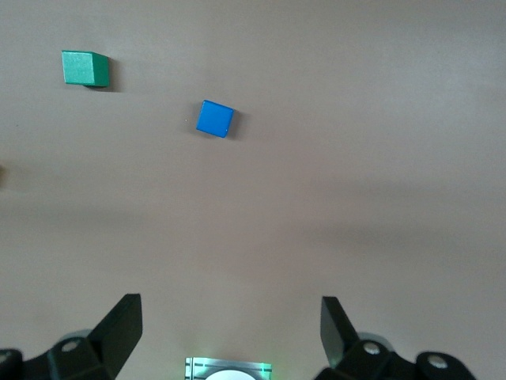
Prompt: How far do I need to slide sideways to line up with the bright-blue cube at <215, 119>?
Response: 5.0 centimeters to the left

Prompt: Up or down, in the image from the gripper's camera, to point the fingers at the bright-blue cube at <215, 119>?
Response: up

